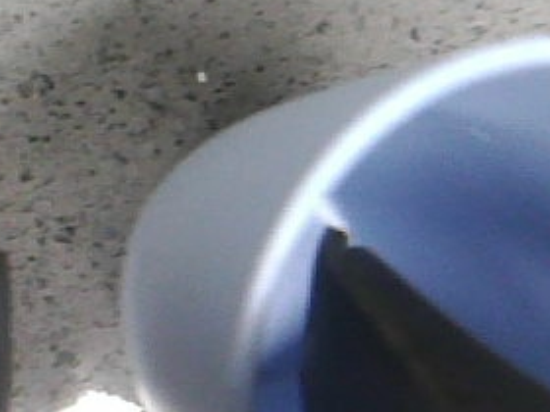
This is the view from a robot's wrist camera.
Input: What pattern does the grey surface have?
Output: It is covered in small dark speckles.
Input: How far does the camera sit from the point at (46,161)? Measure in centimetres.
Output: ~19.0 centimetres.
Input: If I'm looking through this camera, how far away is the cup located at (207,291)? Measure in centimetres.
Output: ~11.8 centimetres.
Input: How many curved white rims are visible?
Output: Just one
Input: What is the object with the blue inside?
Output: A cup or similar container
